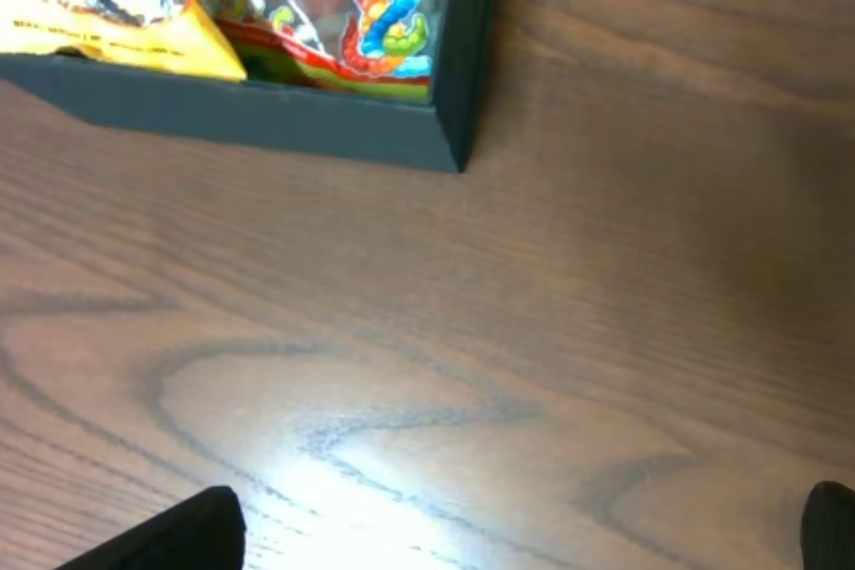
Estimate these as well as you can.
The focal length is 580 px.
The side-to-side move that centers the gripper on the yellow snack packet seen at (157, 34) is 0.142 metres left.
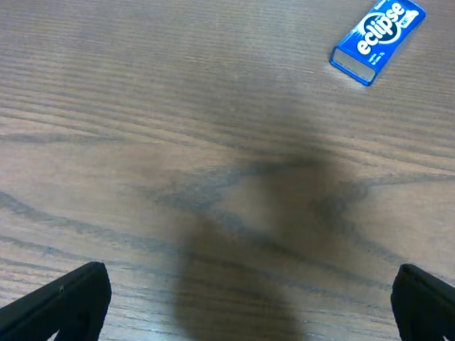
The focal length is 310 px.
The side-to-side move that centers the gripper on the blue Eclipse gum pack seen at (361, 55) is 0.083 metres right.
